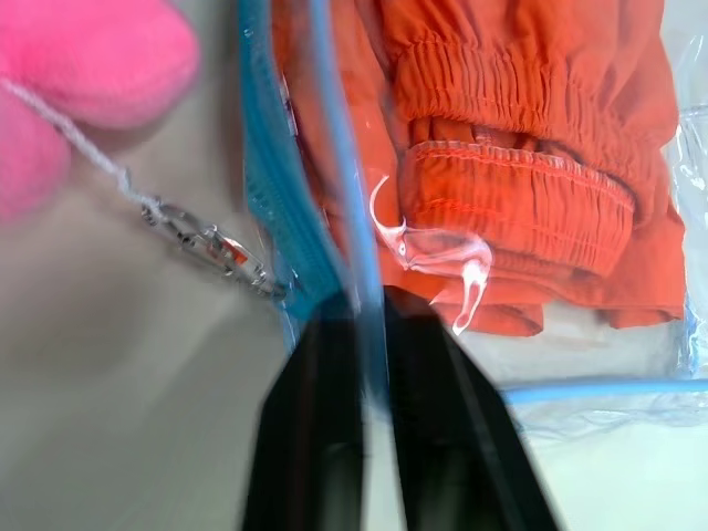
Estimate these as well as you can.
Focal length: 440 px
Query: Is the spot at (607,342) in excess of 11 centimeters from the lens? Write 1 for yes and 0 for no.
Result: 1
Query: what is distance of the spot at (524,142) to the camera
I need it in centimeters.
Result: 12.3 centimeters from the camera.
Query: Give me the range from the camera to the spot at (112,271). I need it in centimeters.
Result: Maybe 10.3 centimeters.
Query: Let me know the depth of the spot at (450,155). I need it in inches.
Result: That's 4.5 inches.
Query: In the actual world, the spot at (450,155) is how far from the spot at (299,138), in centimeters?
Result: Close to 4.2 centimeters.
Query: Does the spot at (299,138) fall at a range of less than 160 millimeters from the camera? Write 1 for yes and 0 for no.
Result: 1
